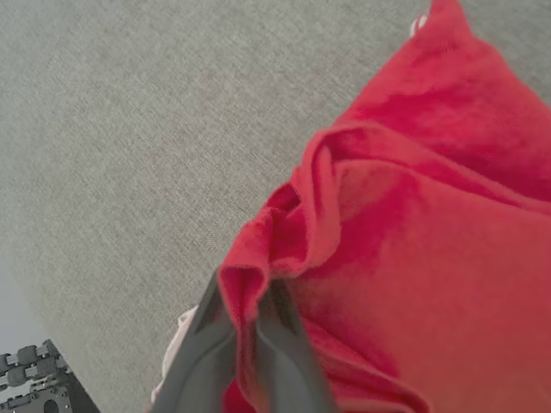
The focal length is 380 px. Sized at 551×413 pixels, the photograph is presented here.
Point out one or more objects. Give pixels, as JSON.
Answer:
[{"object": "shirt", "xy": [483, 278]}]

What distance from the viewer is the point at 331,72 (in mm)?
165

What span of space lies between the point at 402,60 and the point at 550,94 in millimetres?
51

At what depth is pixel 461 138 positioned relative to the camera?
0.130 meters

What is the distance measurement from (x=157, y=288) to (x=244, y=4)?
0.145 metres

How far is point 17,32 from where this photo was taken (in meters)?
0.236

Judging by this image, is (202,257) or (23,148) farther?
(23,148)

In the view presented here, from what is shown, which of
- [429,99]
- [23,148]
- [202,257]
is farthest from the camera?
[23,148]

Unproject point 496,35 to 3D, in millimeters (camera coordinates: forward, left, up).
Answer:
(145, -81, 63)

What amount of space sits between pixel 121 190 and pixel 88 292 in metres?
0.060

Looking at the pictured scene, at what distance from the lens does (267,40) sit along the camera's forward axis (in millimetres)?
177

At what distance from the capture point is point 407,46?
146 mm

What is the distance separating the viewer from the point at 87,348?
0.667 feet

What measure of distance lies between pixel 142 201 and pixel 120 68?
0.076 metres

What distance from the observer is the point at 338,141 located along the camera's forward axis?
126 millimetres

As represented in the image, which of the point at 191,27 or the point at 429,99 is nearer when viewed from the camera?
the point at 429,99

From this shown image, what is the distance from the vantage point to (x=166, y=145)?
0.621 ft

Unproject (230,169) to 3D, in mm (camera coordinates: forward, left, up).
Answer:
(175, 20, 17)
